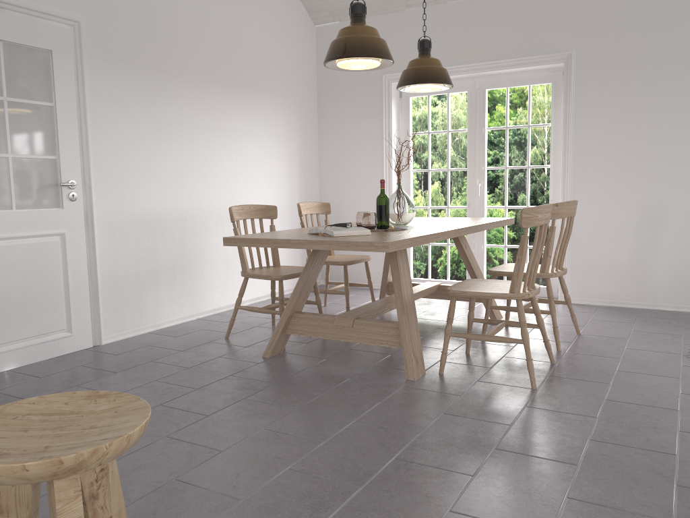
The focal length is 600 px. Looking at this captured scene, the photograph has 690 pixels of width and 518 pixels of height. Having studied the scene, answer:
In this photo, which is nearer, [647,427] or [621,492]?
[621,492]

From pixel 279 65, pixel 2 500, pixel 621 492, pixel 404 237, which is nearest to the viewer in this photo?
pixel 2 500

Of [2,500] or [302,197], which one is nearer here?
[2,500]

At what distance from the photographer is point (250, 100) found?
5.20 metres

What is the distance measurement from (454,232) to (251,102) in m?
2.53

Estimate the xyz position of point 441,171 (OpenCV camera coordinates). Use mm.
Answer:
(932, -841, 5760)

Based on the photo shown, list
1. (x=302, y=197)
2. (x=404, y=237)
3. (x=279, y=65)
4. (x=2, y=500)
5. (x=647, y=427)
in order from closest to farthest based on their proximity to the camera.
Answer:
(x=2, y=500)
(x=647, y=427)
(x=404, y=237)
(x=279, y=65)
(x=302, y=197)

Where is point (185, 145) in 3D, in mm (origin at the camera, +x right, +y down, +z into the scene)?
(-1214, -865, 4551)

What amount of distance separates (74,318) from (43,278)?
340 mm

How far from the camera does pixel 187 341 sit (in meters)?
4.01

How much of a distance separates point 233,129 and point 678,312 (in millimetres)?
3847

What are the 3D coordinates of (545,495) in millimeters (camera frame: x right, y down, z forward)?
(648, 764, 1932)

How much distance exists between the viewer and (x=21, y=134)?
136 inches

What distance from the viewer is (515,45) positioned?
200 inches

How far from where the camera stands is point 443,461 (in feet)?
7.17

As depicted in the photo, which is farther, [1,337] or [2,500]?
[1,337]

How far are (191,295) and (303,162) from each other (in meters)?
1.95

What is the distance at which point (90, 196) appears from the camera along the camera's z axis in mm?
3842

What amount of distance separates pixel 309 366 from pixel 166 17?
2.76 m

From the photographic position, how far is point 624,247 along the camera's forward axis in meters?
4.84

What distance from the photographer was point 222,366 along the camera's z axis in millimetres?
3422

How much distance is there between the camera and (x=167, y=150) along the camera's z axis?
4397 millimetres

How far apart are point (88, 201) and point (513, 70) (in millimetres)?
3646
